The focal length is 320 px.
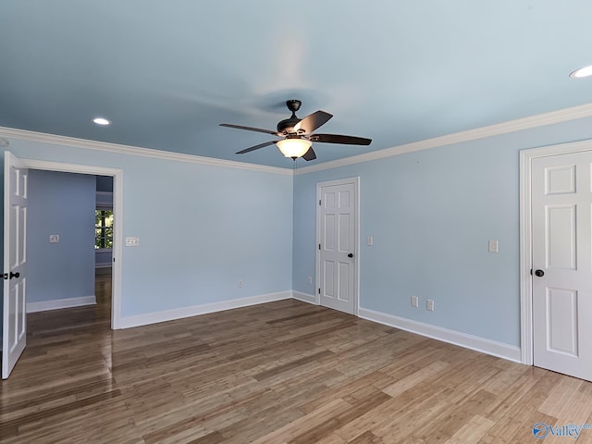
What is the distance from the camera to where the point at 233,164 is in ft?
17.2

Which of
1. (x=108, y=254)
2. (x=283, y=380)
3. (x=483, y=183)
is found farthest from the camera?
(x=108, y=254)

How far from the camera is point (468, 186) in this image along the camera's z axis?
3627mm

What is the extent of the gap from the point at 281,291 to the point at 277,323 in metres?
1.42

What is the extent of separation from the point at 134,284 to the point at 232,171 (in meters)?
2.27

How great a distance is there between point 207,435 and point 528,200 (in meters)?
3.53

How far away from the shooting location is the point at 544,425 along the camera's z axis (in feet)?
7.32

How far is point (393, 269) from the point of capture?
4.39 metres

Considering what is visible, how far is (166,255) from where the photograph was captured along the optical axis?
4648mm

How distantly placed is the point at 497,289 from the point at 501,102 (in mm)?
1931

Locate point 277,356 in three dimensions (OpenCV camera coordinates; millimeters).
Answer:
(-193, 1442, 3381)

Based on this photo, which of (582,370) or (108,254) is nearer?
(582,370)

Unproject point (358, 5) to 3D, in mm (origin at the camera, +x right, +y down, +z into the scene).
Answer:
(301, -1044, 1519)

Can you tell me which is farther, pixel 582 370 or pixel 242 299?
pixel 242 299

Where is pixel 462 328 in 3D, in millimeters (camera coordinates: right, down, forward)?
(1936, 1239, 3658)

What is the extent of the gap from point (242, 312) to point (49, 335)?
2509 mm

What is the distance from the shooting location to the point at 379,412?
7.82 ft

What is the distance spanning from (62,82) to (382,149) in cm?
361

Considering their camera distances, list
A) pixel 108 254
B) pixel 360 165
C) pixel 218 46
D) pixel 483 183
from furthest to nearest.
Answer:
1. pixel 108 254
2. pixel 360 165
3. pixel 483 183
4. pixel 218 46

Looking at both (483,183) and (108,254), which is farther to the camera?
(108,254)

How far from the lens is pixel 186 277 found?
4.82 metres

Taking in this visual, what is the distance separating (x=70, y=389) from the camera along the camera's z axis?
267 centimetres

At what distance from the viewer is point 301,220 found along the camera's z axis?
5.91 meters
